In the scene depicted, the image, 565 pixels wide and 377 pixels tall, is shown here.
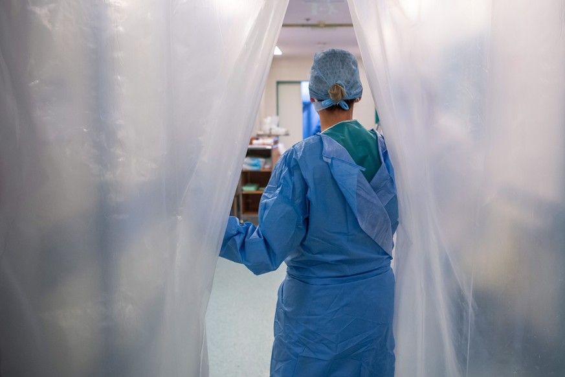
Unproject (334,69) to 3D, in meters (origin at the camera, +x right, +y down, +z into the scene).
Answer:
(0.15, -0.34, 1.34)

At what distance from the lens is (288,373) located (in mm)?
1310

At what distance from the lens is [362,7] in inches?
45.9

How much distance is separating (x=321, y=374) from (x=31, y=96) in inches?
40.4

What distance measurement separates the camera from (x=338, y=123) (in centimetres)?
133

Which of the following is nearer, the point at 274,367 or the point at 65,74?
the point at 65,74

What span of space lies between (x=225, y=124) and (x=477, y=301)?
77 cm

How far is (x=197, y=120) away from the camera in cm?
113

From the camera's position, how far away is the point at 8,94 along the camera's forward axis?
108 cm

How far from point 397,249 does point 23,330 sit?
1.02 m

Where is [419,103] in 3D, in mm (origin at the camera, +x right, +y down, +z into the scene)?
(342, -213, 1162)

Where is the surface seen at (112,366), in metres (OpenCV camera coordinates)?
(-0.42, 0.45, 1.16)

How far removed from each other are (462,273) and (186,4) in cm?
94

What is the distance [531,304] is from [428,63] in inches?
25.7

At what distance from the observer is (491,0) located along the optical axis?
1.07m

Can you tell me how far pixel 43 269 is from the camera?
1.13 m

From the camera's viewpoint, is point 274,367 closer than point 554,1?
No

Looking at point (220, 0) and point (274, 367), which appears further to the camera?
point (274, 367)

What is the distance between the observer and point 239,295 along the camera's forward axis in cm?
293

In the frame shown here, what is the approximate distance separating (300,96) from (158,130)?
6612 mm

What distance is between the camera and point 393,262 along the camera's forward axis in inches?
58.6
